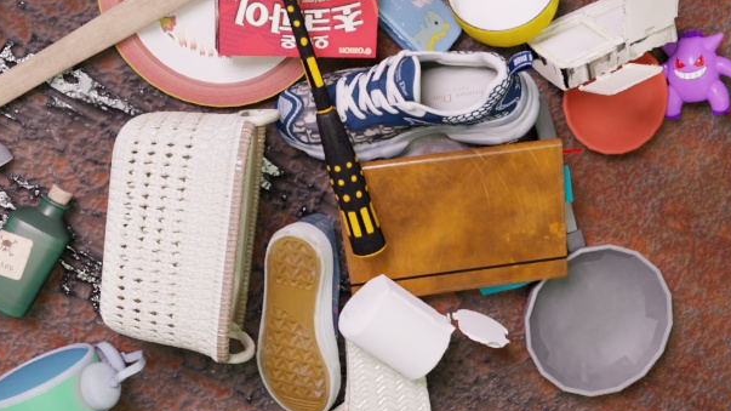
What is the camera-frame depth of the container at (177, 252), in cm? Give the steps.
Opposite edges: (198, 112), (175, 347)
Real size across the view ~ 23.0 cm
Apparent size = sqrt((198 - 175)**2 + (347 - 112)**2) = 236 px
Focal length ~ 1110 px
Distance from the camera = focal length * real size / apparent size = 1110 * 23.0 / 236 = 108.2 cm
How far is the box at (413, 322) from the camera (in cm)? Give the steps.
Opposite edges: (358, 290), (502, 347)
Real size across the view ~ 16.3 cm
Apparent size = sqrt((502 - 358)**2 + (347 - 290)**2) = 155 px
Distance from the camera = focal length * real size / apparent size = 1110 * 16.3 / 155 = 116.7 cm
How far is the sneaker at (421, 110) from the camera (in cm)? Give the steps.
Opposite edges: (275, 125), (539, 91)
Real size across the view ~ 26.0 cm
Apparent size = sqrt((539 - 275)**2 + (125 - 91)**2) = 266 px
Distance from the camera = focal length * real size / apparent size = 1110 * 26.0 / 266 = 108.5 cm
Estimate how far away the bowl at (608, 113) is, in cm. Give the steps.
Opposite edges: (570, 130), (667, 85)
Real size across the view ~ 11.8 cm
Apparent size = sqrt((667 - 570)**2 + (130 - 85)**2) = 107 px
Distance from the camera = focal length * real size / apparent size = 1110 * 11.8 / 107 = 122.4 cm
